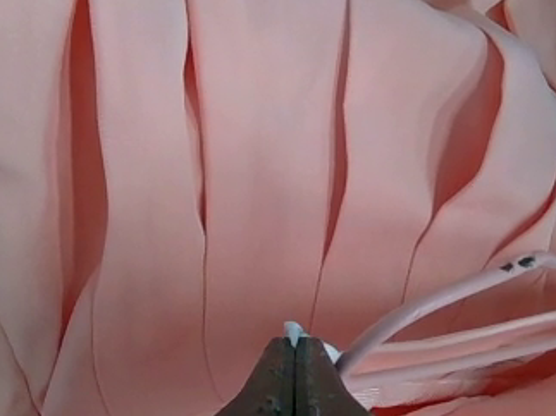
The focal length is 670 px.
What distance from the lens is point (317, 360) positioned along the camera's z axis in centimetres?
12.5

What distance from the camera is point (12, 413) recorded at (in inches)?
7.70

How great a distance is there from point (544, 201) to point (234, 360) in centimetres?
15.0

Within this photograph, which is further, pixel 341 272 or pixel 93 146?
pixel 341 272

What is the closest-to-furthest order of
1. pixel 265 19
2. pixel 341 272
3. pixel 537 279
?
pixel 265 19 < pixel 341 272 < pixel 537 279

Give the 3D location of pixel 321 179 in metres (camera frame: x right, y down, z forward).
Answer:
(0.016, -0.010, 0.243)

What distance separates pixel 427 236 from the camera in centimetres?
27.6

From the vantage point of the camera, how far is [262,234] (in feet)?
0.779

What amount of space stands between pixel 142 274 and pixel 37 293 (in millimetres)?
33

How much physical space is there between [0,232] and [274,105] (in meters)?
0.096

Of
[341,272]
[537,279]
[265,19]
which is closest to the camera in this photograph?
[265,19]

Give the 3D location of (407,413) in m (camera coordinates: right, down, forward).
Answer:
(0.054, 0.086, 0.273)

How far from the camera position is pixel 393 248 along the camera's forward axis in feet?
0.886

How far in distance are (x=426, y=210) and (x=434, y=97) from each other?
45mm

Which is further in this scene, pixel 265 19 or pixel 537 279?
pixel 537 279

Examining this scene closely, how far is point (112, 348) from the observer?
0.206m

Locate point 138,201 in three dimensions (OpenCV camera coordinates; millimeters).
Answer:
(-41, -1, 200)

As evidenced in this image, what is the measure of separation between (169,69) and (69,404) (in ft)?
0.345

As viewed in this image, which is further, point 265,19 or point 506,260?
point 506,260

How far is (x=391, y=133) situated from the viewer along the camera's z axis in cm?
25.1

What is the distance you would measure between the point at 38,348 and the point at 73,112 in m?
0.067

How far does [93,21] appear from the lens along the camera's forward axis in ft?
0.593

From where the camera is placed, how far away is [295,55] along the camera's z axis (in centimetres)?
22.9
